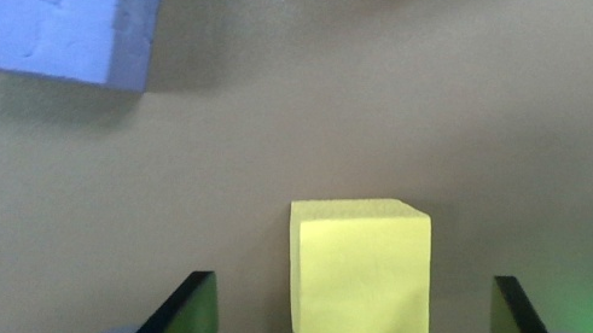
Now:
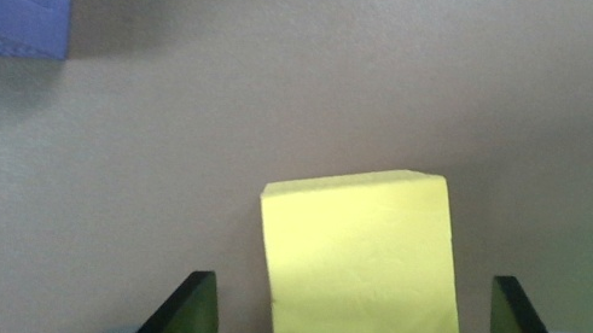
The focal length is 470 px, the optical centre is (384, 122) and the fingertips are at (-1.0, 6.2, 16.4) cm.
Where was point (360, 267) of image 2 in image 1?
[363, 276]
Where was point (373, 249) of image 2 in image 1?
[374, 264]
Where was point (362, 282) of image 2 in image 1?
[365, 287]
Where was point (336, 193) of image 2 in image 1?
[352, 223]
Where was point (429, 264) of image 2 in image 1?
[412, 278]
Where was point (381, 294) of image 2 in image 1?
[376, 296]
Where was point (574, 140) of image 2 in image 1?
[529, 186]
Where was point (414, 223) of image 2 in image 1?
[405, 248]
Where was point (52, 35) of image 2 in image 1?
[139, 76]
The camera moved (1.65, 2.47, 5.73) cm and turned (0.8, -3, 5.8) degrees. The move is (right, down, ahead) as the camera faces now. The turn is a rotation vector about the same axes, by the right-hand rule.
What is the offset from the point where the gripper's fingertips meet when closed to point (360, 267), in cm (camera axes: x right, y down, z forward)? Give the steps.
Match in image 1: (363, 276)
Lens distortion: small
With the camera's turn undone = (363, 276) rotated by (-0.8, 3, -5.8) degrees = (404, 283)
Disparity in x = 404 − 360 = 44 px
Pixels from centre = 404 − 384 = 20 px
Depth = (focal length × move right − pixels from centre × move ahead) ÷ disparity = (470 × 1.65 − 20 × 5.73) ÷ 44 = (775.5 − 114.6) ÷ 44 = 660.9 ÷ 44 = 15.0 cm
Right of the camera = (x − centre x) × depth ÷ focal length = (360 − 384) × 15.0 ÷ 470 = -0.8 cm
Down from the camera = (y − centre y) × depth ÷ focal length = (267 − 122) × 15.0 ÷ 470 = 4.6 cm
Offset = (right, down, depth) − fingertips = (-0.8, 4.6, 15.0) − (-1.0, 6.2, 16.4) = (0.2, -1.6, -1.4) cm
Between the fingers? maybe
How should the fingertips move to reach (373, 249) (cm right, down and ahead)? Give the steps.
Match in image 1: (374, 264)
Lens distortion: small
With the camera's turn undone = (374, 264) rotated by (-0.8, 3, -5.8) degrees = (413, 270)
Disparity in x = 413 − 373 = 40 px
Pixels from centre = 413 − 384 = 29 px
Depth = (focal length × move right − pixels from centre × move ahead) ÷ disparity = (470 × 1.65 − 29 × 5.73) ÷ 40 = (775.5 − 166.17) ÷ 40 = 609.33 ÷ 40 = 15.2 cm
Right of the camera = (x − centre x) × depth ÷ focal length = (373 − 384) × 15.2 ÷ 470 = -0.4 cm
Down from the camera = (y − centre y) × depth ÷ focal length = (249 − 122) × 15.2 ÷ 470 = 4.1 cm
Offset = (right, down, depth) − fingertips = (-0.4, 4.1, 15.2) − (-1.0, 6.2, 16.4) = (0.6, -2.1, -1.2) cm
Between the fingers? no
